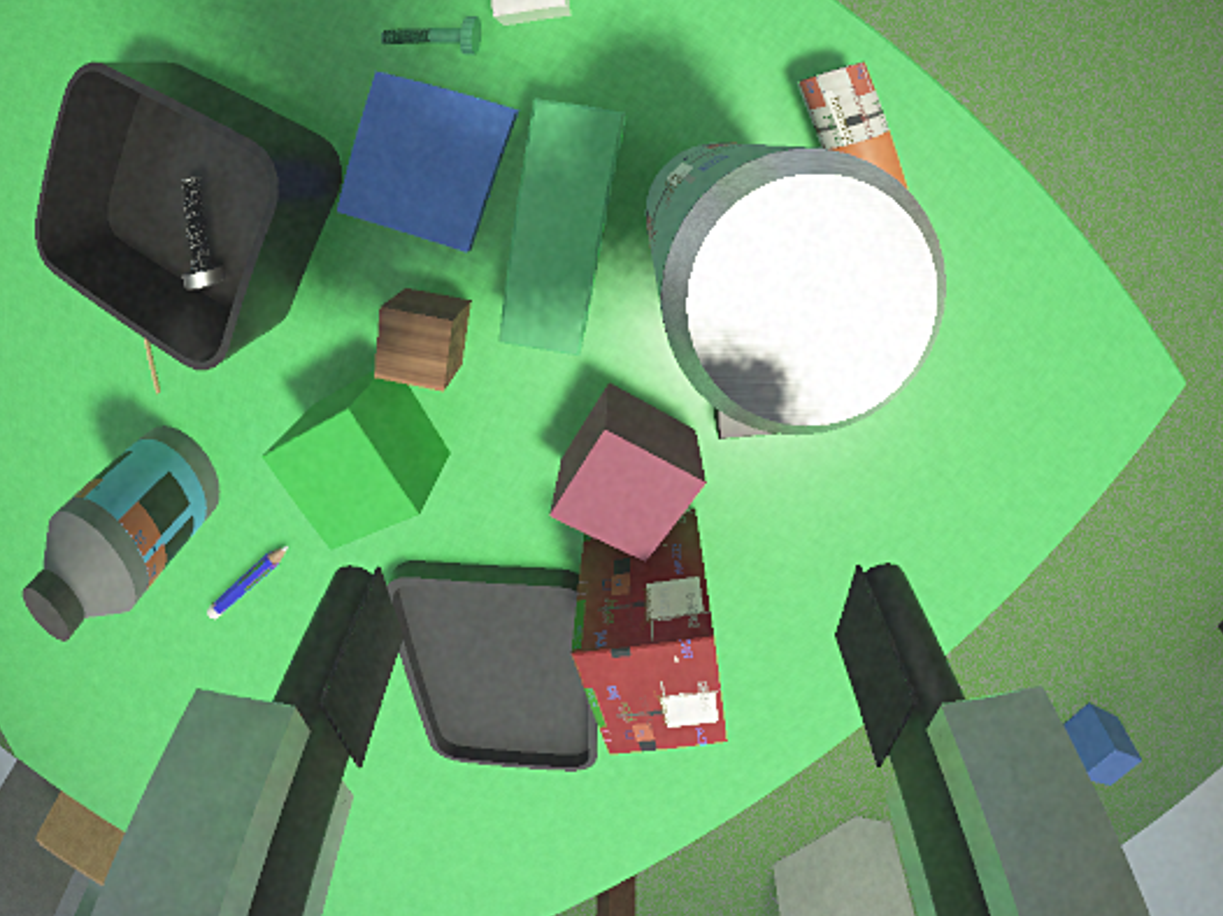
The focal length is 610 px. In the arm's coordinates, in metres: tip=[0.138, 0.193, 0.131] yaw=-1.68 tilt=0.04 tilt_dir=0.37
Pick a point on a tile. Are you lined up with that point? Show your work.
Tile: at (426, 159)
Where the gripper would land: (624, 377)
Error right in the picture ≈ -0.072 m
Error up in the picture ≈ 0.092 m
Picture right, in the arm's axes = (cos(yaw), sin(yaw)) = (cos(-1.68), sin(-1.68)) = (-0.109, -0.994)
Picture up, in the arm's axes = (-sin(yaw), cos(yaw)) = (0.994, -0.109)
Move = error right × picture right + error up × picture up = -0.072 × (-0.109, -0.994) + 0.092 × (0.994, -0.109) = (0.099, 0.062) m
Goal = tip + move = (0.138, 0.193) + (0.099, 0.062) = (0.237, 0.255) m
Length of the move = √(0.099² + 0.062²) = 0.117 m
Lined up (within 0.02 m)? 0.117 ≥ 0.02, so no
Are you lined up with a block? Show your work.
Block: at (628, 473)
Where the gripper would land: (624, 377)
Error right in the picture ≈ 0.002 m
Error up in the picture ≈ -0.020 m
Picture right, in the arm's axes = (cos(yaw), sin(yaw)) = (cos(-1.68), sin(-1.68)) = (-0.109, -0.994)
Picture up, in the arm's axes = (-sin(yaw), cos(yaw)) = (0.994, -0.109)
Move = error right × picture right + error up × picture up = 0.002 × (-0.109, -0.994) + (-0.020) × (0.994, -0.109) = (-0.020, 0.000) m
Goal = tip + move = (0.138, 0.193) + (-0.020, 0.000) = (0.118, 0.193) m
Length of the move = √((-0.020)² + 0.000²) = 0.02000 m
Lined up (within 0.02 m)? 0.02000 ≥ 0.02, so no
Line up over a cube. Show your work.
Cube: at (359, 459)
Where the gripper would land: (624, 377)
Error right in the picture ≈ -0.097 m
Error up in the picture ≈ -0.011 m
Picture right, in the arm's axes = (cos(yaw), sin(yaw)) = (cos(-1.68), sin(-1.68)) = (-0.109, -0.994)
Picture up, in the arm's axes = (-sin(yaw), cos(yaw)) = (0.994, -0.109)
Move = error right × picture right + error up × picture up = -0.097 × (-0.109, -0.994) + (-0.011) × (0.994, -0.109) = (0.000, 0.098) m
Goal = tip + move = (0.138, 0.193) + (0.000, 0.098) = (0.138, 0.291) m
Length of the move = √(0.000² + 0.098²) = 0.098 m
Lined up to begin with (within 0.02 m)? 0.098 ≥ 0.02, so no
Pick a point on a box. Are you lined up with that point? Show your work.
Box: at (649, 645)
Where the gripper would land: (624, 377)
Error right in the picture ≈ 0.009 m
Error up in the picture ≈ -0.067 m
Picture right, in the arm's axes = (cos(yaw), sin(yaw)) = (cos(-1.68), sin(-1.68)) = (-0.109, -0.994)
Picture up, in the arm's axes = (-sin(yaw), cos(yaw)) = (0.994, -0.109)
Move = error right × picture right + error up × picture up = 0.009 × (-0.109, -0.994) + (-0.067) × (0.994, -0.109) = (-0.068, -0.002) m
Goal = tip + move = (0.138, 0.193) + (-0.068, -0.002) = (0.070, 0.191) m
Length of the move = √((-0.068)² + (-0.002)²) = 0.068 m
Lined up (within 0.02 m)? 0.068 ≥ 0.02, so no
